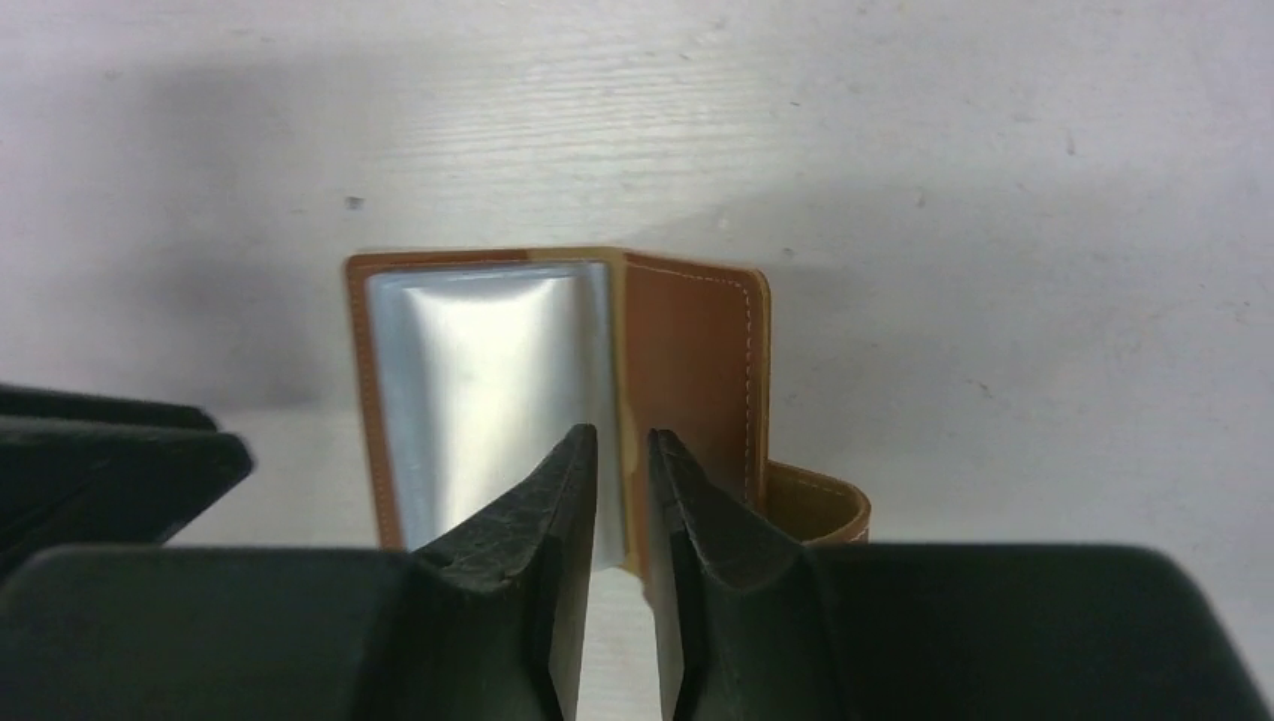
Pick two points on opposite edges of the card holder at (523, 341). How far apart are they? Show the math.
Real size ≈ 10.0 cm
Edges: (604, 246), (611, 565)
Size in pixels = √((611 - 604)² + (565 - 246)²) = 319 px
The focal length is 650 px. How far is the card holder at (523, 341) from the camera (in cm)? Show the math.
Distance = focal length · real size / size in pixels = 650 · 10.0 / 319 = 20.4 cm
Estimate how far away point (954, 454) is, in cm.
19.4
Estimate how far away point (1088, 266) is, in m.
0.176
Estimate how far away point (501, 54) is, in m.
0.184
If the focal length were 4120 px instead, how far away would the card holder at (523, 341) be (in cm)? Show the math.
Distance = focal length · real size / size in pixels = 4120 · 10.0 / 319 = 129.2 cm
